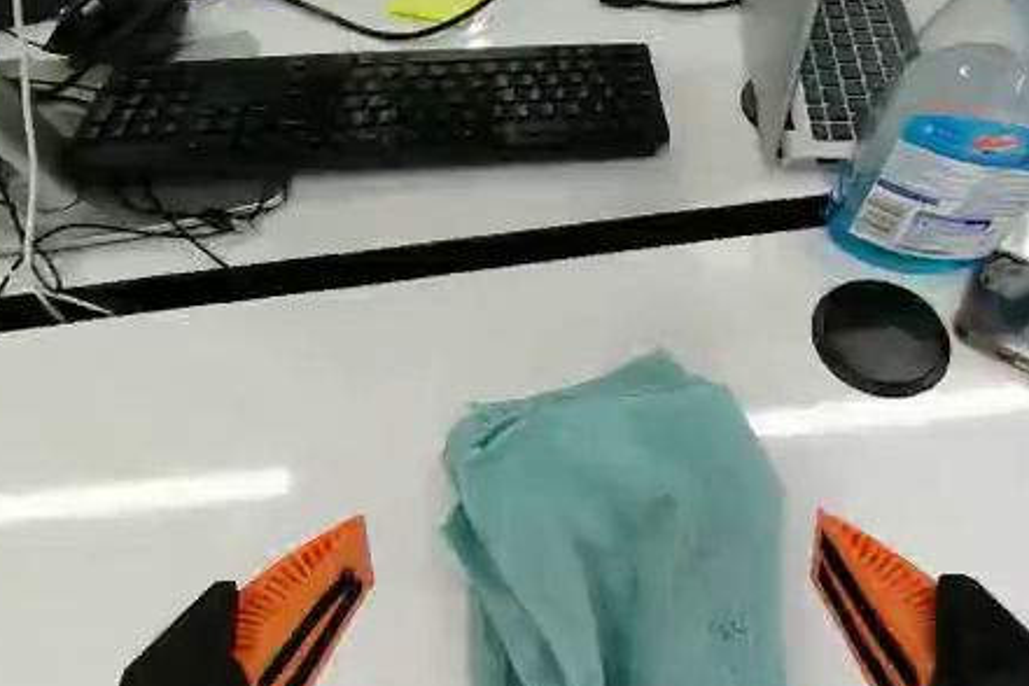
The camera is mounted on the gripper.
How wide is the round black disc where the fingers would close on it?

9.0 centimetres

depth of the black keyboard

41.7 centimetres

what depth is the spray bottle at

31.3 centimetres

What's the depth of the open laptop in this frame?

46.8 centimetres

